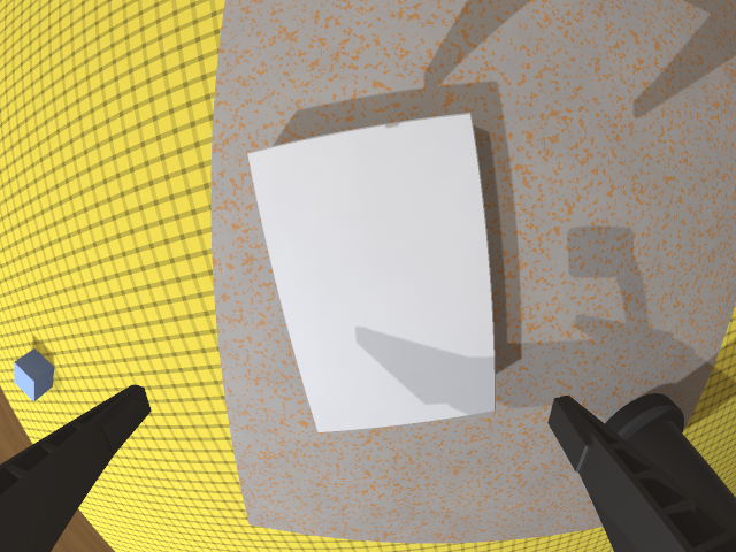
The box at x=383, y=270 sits 180 mm from the camera.
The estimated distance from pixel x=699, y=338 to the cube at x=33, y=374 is 558 mm.
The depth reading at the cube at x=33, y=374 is 234 mm.
